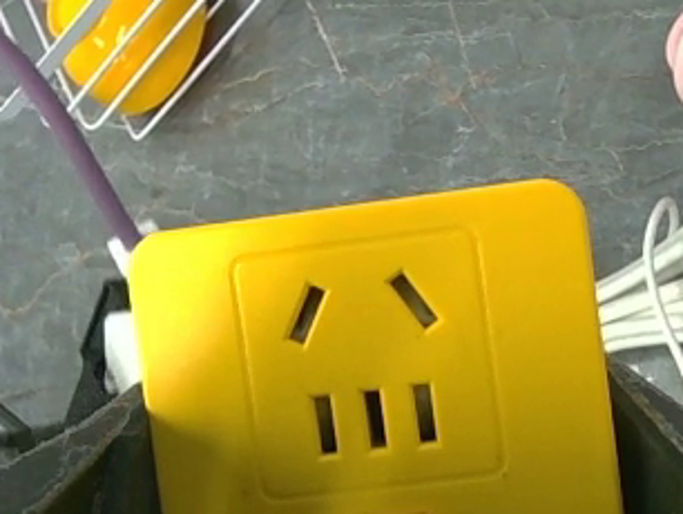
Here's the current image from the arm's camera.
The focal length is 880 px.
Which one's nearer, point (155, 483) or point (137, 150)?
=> point (155, 483)
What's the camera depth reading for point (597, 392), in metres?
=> 0.108
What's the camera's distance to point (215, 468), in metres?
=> 0.112
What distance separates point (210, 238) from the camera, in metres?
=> 0.113
